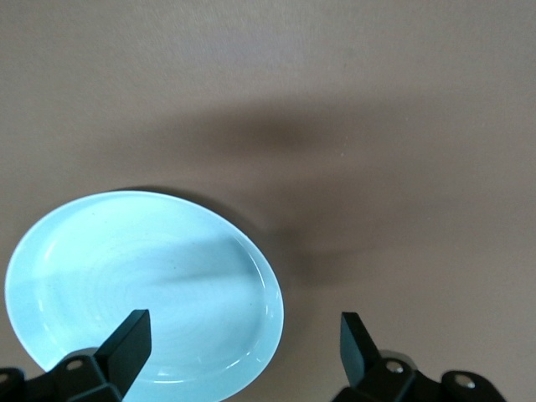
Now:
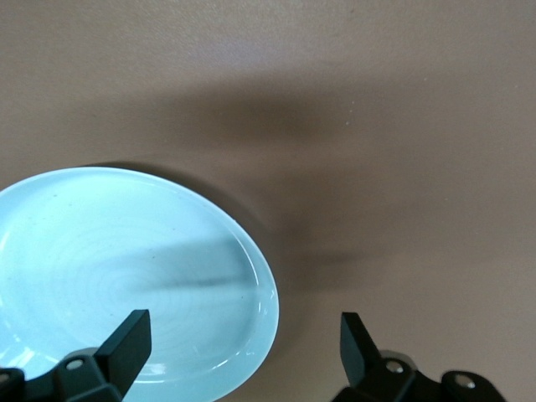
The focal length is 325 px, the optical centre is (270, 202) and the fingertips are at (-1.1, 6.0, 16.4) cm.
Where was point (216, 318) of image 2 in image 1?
[227, 322]
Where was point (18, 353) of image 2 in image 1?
[53, 354]
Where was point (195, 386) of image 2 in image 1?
[208, 386]
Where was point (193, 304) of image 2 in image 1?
[208, 309]
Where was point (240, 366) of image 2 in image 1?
[249, 367]
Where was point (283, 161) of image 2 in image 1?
[286, 176]
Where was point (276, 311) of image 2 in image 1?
[281, 313]
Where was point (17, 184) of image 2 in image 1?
[62, 207]
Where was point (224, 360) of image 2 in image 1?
[234, 361]
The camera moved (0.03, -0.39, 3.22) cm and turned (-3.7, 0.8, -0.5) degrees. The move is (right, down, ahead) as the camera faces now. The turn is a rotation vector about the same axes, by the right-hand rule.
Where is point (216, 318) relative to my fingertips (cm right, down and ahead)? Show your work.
Match in image 1: (227, 322)
Lens distortion: small
Without the rotation = (227, 322) rotated by (3.7, -0.8, 0.5) degrees = (222, 298)
Parallax in y = 298 - 318 = -20 px
Pixels from centre = 298 - 202 = 96 px
Depth = (focal length * move down - pixels from centre * move ahead) / parallax = (325 * (-0.39) - 96 * 3.22) / (-20) = (-126.75 - 309.12) / (-20) = -435.87 / (-20) = 21.8 cm
Right of the camera = (x - centre x) * depth / focal length = (216 - 270) * 21.8 / 325 = -3.6 cm
Down from the camera = (y - centre y) * depth / focal length = (318 - 202) * 21.8 / 325 = 7.8 cm
Offset = (right, down, depth) - fingertips = (-3.6, 7.8, 21.8) - (-1.1, 6.0, 16.4) = (-2.5, 1.8, 5.4) cm
Would the fingertips close on that exact spot? no
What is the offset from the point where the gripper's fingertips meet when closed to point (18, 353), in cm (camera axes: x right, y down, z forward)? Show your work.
Match in image 1: (53, 354)
Lens distortion: small
Without the rotation = (53, 354) rotated by (3.7, -0.8, 0.5) degrees = (51, 329)
Parallax in x = 51 - 18 = 33 px
Pixels from centre = 51 - 270 = -219 px
Depth = (focal length * move right - pixels from centre * move ahead) / parallax = (325 * 0.03 - (-219) * 3.22) / 33 = (9.75 - (-705.18)) / 33 = 714.93 / 33 = 21.7 cm
Right of the camera ≈ -17.0 cm
Down from the camera ≈ 10.2 cm
Offset = (right, down, depth) - fingertips = (-17.0, 10.2, 21.7) - (-1.1, 6.0, 16.4) = (-15.9, 4.2, 5.3) cm
Would the fingertips close on that exact spot? no
